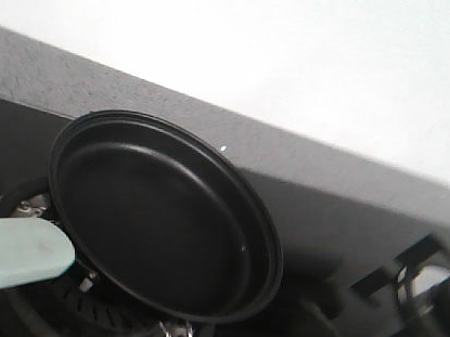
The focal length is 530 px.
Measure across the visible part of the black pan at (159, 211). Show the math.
True span ≈ 16.5 cm
Edges: (55, 142), (274, 292)
Apparent span = √((274 - 55)² + (292 - 142)²) = 265 px
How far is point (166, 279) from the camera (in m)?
0.332
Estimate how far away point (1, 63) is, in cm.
49.4
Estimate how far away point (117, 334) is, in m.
0.332
